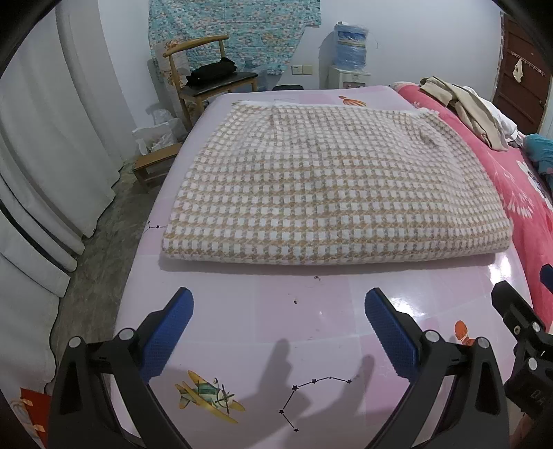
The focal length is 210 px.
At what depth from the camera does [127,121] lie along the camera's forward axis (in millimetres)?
1009

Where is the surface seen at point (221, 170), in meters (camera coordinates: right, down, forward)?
(-0.064, -0.072, 0.234)

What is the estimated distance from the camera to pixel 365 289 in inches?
7.48

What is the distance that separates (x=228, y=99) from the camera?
1.632 feet

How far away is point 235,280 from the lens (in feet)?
0.677

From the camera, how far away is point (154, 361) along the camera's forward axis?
64 mm

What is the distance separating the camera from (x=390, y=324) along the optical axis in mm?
78

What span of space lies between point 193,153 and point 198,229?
0.715 feet

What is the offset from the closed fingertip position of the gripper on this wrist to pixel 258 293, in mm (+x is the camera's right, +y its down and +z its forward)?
(-17, 24, 67)

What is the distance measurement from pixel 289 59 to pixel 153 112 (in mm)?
1119

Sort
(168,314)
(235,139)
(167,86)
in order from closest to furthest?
(168,314) → (235,139) → (167,86)

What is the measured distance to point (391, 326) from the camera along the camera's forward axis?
7.8 centimetres

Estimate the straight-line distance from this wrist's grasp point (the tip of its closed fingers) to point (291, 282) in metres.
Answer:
0.074

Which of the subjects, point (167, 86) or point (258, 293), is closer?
point (258, 293)

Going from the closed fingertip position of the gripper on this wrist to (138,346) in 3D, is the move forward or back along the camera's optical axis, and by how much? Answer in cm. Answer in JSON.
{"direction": "back", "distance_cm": 7.0}

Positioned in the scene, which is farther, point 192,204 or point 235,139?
point 235,139

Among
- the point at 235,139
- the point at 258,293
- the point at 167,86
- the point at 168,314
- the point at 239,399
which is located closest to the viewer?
the point at 168,314

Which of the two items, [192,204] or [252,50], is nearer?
[192,204]

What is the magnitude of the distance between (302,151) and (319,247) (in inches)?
4.49

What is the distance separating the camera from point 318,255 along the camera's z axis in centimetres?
18.6

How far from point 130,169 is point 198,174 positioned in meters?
1.408

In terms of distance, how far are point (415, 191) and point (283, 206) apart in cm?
14.0

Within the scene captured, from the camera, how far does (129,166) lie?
48.19 inches

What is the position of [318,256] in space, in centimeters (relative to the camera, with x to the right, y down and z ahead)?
(3.8, 2.2, 18.6)

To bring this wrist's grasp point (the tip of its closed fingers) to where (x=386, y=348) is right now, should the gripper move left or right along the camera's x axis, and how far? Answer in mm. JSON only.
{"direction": "right", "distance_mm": 52}

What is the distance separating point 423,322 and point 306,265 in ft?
0.457

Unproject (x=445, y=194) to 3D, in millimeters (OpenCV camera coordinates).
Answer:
(189, -43, 179)
